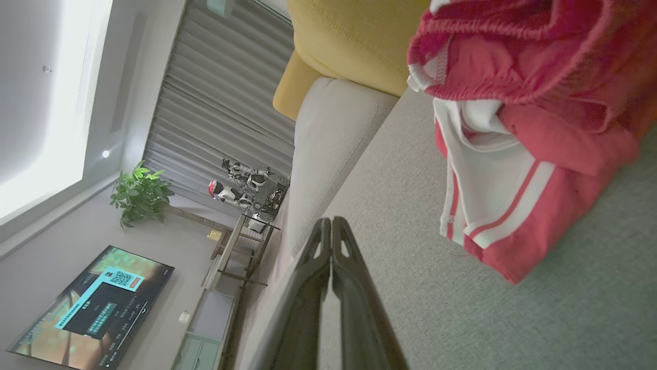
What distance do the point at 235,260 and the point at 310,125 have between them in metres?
2.469

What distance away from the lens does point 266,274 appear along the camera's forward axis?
2.475 metres

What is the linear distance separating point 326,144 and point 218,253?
2.793m

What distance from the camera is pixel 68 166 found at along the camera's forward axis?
2.631 meters

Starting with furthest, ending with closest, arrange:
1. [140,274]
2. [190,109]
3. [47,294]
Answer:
[190,109]
[140,274]
[47,294]

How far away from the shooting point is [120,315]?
2.204 meters

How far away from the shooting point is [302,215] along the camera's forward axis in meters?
0.766

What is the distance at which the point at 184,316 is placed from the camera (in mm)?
2353

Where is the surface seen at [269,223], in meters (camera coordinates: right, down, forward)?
(-0.825, 0.255, 3.533)

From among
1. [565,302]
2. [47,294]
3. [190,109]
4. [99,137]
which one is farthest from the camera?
[190,109]

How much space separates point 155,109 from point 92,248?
6.468 feet

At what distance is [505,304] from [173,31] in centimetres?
419.8

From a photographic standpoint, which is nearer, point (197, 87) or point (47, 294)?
point (47, 294)

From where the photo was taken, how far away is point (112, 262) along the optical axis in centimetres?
252.8

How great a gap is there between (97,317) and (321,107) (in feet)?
8.507

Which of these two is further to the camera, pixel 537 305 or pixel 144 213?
pixel 144 213

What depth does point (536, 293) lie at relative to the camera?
13.5 centimetres

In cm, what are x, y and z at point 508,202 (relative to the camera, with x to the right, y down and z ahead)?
(11.1, -0.2, 15.4)

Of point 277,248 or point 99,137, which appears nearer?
point 277,248

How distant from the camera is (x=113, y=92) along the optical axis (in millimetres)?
2916

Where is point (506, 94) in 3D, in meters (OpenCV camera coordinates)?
(0.088, -0.055, 0.122)

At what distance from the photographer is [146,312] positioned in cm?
233.9

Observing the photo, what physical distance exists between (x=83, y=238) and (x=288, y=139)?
8.895ft
